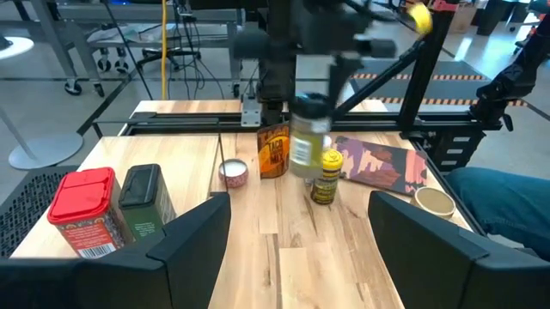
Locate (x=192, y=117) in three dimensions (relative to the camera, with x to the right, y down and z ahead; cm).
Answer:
(-23.6, -11.2, 77.7)

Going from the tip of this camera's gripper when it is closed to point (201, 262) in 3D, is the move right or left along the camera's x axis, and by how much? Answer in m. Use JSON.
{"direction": "left", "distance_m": 0.031}

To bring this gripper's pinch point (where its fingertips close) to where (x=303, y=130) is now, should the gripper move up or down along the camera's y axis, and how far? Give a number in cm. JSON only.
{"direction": "up", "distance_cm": 5.2}

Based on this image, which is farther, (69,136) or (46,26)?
(46,26)

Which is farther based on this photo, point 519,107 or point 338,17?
point 519,107

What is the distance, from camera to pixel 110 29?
2.236 metres

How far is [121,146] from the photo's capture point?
17.73 inches

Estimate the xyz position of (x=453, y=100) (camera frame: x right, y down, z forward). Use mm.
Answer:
(1501, -482, 2353)

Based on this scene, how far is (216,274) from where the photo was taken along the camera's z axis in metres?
0.089

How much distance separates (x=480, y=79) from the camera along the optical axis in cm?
272.1

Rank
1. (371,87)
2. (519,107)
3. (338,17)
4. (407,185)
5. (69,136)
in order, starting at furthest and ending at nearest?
(519,107) → (69,136) → (371,87) → (407,185) → (338,17)

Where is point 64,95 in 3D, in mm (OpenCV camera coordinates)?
(-1855, -536, 2394)

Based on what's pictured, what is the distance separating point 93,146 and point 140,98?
694 mm

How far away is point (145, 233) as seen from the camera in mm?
275

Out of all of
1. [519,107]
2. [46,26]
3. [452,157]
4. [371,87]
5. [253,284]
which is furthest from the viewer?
[519,107]

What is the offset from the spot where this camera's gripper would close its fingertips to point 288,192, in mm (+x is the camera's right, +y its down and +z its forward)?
(13, 54, 470)

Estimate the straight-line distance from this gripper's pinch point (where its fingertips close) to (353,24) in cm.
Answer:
20.5

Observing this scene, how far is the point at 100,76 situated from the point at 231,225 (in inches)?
98.51

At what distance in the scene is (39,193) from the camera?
2.483ft

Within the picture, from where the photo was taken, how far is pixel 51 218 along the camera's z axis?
24.2 centimetres

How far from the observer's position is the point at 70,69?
230.6 centimetres

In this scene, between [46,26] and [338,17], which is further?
[46,26]

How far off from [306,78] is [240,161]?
2.295 meters

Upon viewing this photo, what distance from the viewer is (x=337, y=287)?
1.401 ft

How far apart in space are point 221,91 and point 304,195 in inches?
81.16

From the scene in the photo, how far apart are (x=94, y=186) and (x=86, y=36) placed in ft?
8.200

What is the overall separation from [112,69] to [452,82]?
333.1 cm
